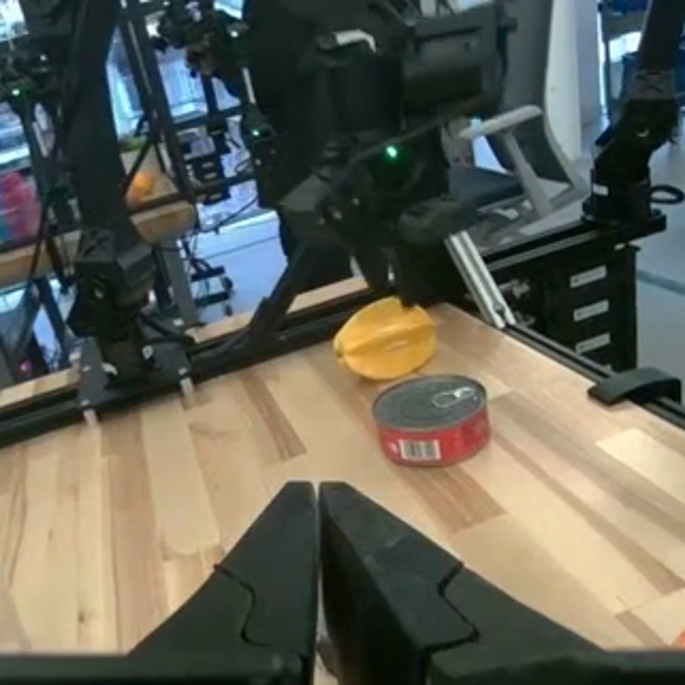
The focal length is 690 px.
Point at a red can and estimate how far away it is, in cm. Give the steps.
Location: (432, 417)
Endpoints: (377, 428), (487, 413)
Span in pixels = √((487 - 377)² + (428 - 413)²) = 111 px
True span ≈ 7.9 cm
Distance = focal length × true span / span in pixels = 690 × 7.9 / 111 = 49.1 cm
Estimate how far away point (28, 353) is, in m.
2.324
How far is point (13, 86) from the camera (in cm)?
59.8
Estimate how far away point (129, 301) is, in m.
0.695
